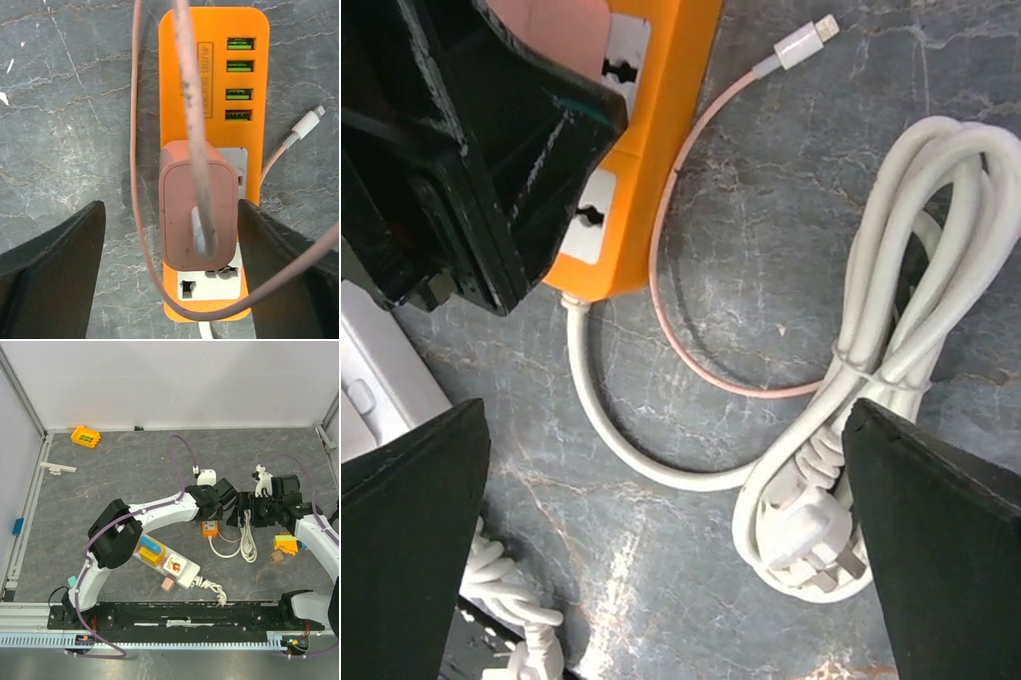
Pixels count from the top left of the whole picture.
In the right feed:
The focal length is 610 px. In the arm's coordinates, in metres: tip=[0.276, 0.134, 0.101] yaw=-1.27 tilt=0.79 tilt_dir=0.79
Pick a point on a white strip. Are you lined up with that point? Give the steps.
White strip: pixel (389, 371)
Where the gripper would land, going straight down: (775, 340)
Gap right in the image ≈ -0.186 m
Gap up in the image ≈ -0.028 m
Image right, in the arm's axes = (cos(yaw), sin(yaw)) = (cos(-1.27), sin(-1.27)) = (0.296, -0.955)
Image up, in the arm's axes = (-sin(yaw), cos(yaw)) = (0.955, 0.296)
Move = gap right · image right + gap up · image up = -0.186 · (0.296, -0.955) + (-0.028) · (0.955, 0.296) = (-0.082, 0.169) m
Goal = tip + move = (0.276, 0.134) + (-0.082, 0.169) = (0.194, 0.303) m
Distance to move = √((-0.082)² + 0.169²) = 0.188 m
Lined up (within 0.02 m)? 0.188 ≥ 0.02, so no
